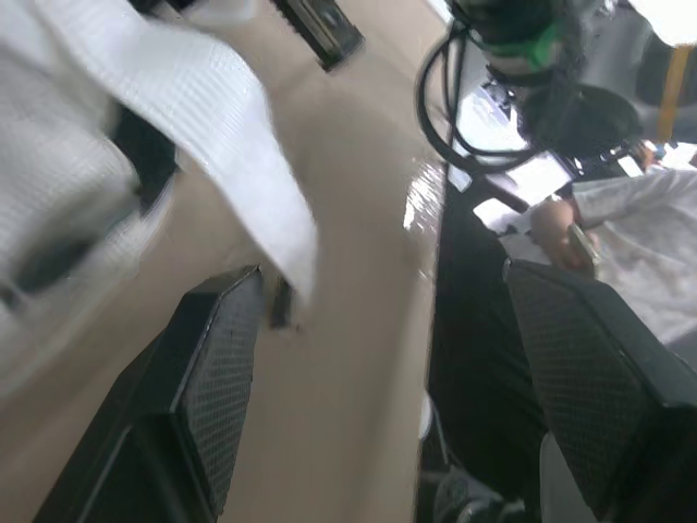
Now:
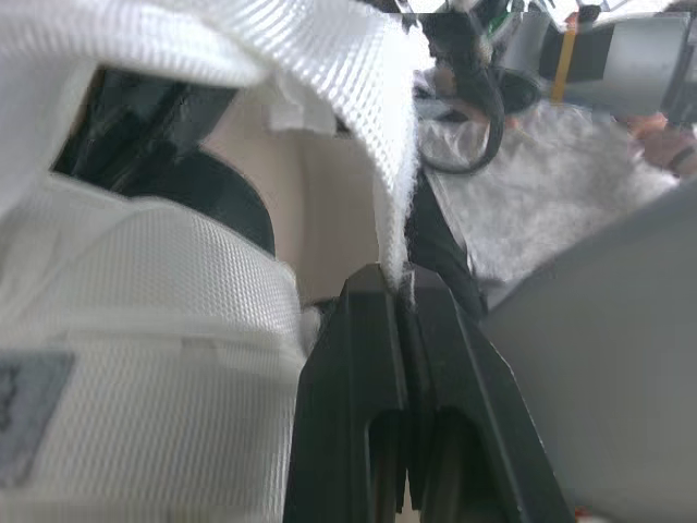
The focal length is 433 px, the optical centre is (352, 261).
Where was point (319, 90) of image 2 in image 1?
moved
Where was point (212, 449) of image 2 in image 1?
out of view
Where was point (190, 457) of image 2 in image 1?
out of view
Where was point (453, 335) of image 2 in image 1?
on the gripper
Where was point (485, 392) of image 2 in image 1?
on the gripper
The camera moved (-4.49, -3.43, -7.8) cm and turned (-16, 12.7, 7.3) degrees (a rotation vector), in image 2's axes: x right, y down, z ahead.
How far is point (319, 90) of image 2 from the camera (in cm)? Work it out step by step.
In image 1: it moved, so can't triangulate
Estimated depth ~ 6.3 cm
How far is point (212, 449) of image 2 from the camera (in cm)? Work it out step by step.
In image 1: out of view, so can't triangulate
Estimated depth ~ 7.0 cm
